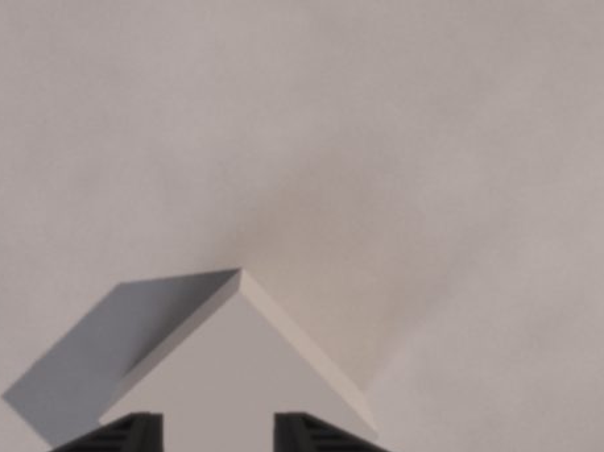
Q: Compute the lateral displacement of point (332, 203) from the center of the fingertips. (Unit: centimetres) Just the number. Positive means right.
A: 3.1
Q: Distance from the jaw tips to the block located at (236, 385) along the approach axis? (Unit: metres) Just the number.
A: 0.044
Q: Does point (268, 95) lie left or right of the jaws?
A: right
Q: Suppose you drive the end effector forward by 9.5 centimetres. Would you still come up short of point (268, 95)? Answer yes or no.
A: No.
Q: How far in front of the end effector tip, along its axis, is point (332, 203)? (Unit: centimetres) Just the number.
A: 7.0
